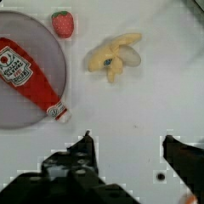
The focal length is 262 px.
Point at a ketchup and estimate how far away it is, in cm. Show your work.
Location: (24, 76)
Endpoints: (19, 92), (40, 69)
Span in pixels = sqrt((40 - 19)^2 + (92 - 69)^2) = 31 px
True span: about 5.9 cm
Depth = focal length * true span / span in pixels = 262 * 5.9 / 31 = 49.9 cm
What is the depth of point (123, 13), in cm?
56.3
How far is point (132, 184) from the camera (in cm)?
55.9
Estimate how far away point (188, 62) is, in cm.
56.8
